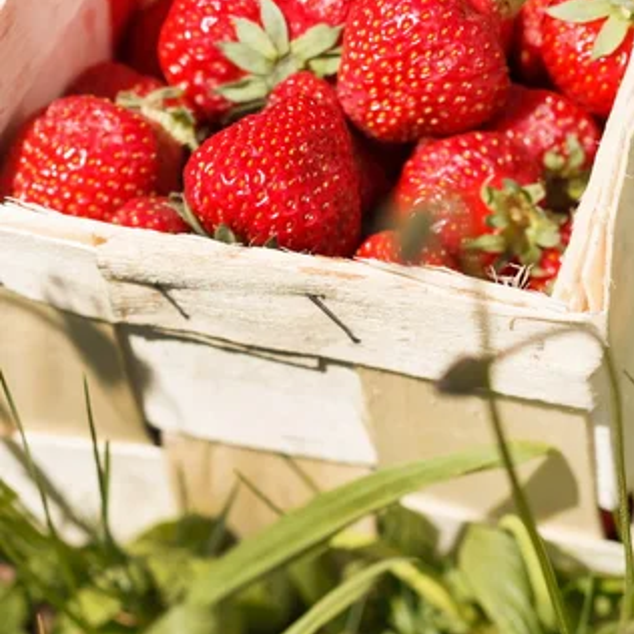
Prompt: How far is the broad green leaf near (334, 518) to the red strawberry near (257, 23)? Measure in centimeters. Answer in JSON.
Response: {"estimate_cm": 13.6}

Prompt: What's the camera depth reading for the broad green leaf near (334, 518)? Measure in centimeters. Answer in JSON.
Response: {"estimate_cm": 42.0}

